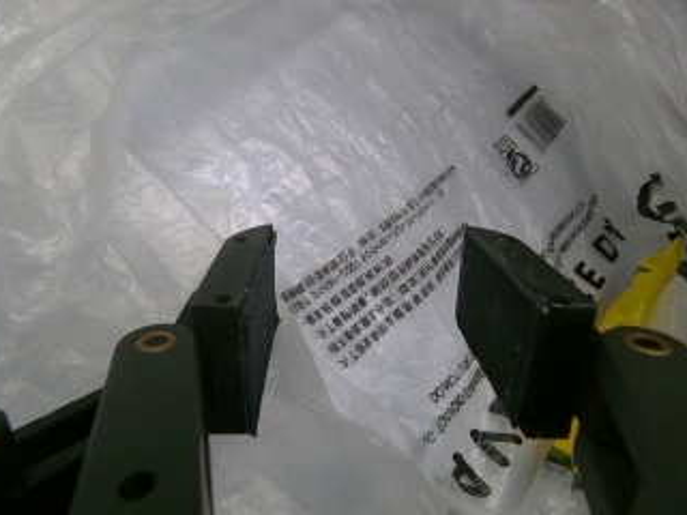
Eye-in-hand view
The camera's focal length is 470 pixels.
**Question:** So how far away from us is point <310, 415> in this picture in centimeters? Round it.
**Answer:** 13 cm

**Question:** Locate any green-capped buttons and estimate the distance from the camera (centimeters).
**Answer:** No green-capped buttons in view, so I can't say.

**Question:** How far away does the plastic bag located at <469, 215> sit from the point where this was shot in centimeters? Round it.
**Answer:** 19 cm

